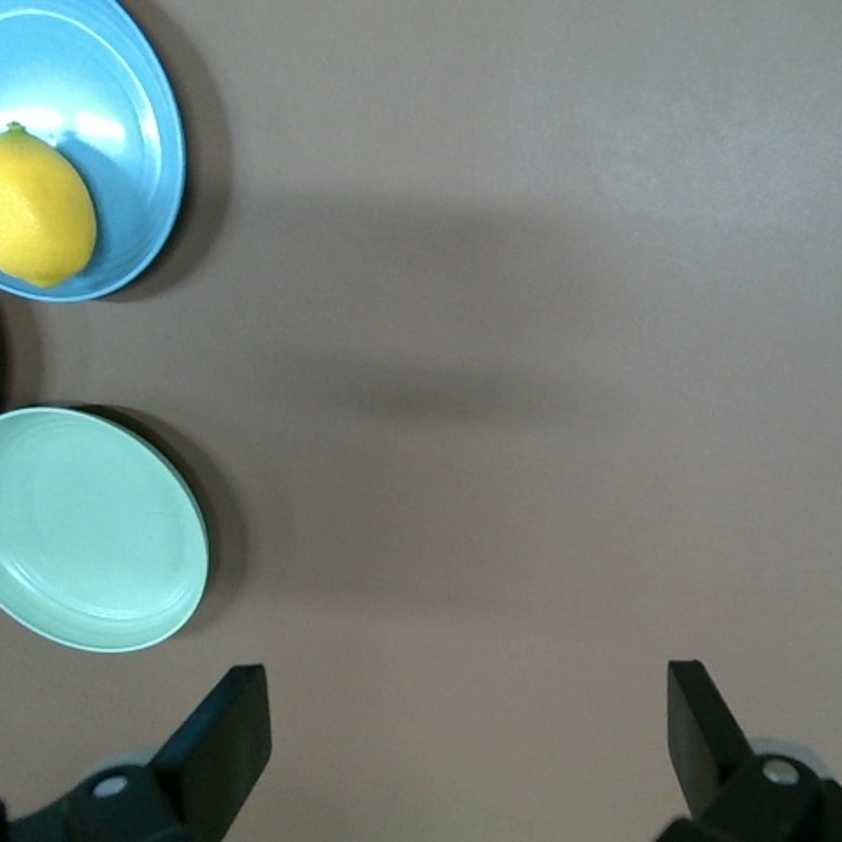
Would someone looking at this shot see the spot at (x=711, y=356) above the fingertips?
Yes.
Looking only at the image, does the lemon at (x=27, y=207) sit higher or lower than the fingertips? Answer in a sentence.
The lemon at (x=27, y=207) is higher in the image.
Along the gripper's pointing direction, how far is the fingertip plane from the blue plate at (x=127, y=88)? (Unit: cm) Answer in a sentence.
The gripper's remaining advance to be level with the blue plate at (x=127, y=88) is 27.4 centimeters.
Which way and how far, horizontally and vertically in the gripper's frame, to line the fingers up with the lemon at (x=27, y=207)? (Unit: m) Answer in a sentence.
In the end effector's frame, pointing the fingers straight at the lemon at (x=27, y=207) calls for a shift of 0.263 meters left and 0.156 meters up.
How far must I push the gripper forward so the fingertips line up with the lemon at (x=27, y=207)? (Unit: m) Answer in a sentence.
Only counting the approach direction, the lemon at (x=27, y=207) is forward of the fingertip plane by 0.240 meters.
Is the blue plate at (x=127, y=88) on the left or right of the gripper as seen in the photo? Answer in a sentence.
To line up with the blue plate at (x=127, y=88), the gripper must shift left.
